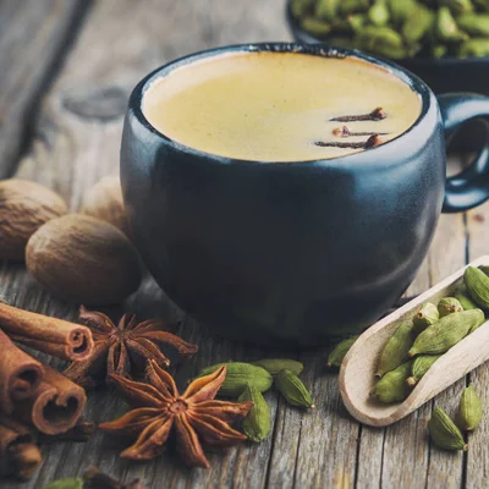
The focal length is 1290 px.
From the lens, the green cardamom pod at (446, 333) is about 0.305 m away.
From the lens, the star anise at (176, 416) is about 0.289 m away.
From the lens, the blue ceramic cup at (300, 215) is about 0.288 m away.
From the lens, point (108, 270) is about 0.330 m away.
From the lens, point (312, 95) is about 0.324 m away.
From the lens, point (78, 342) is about 0.294 m away.
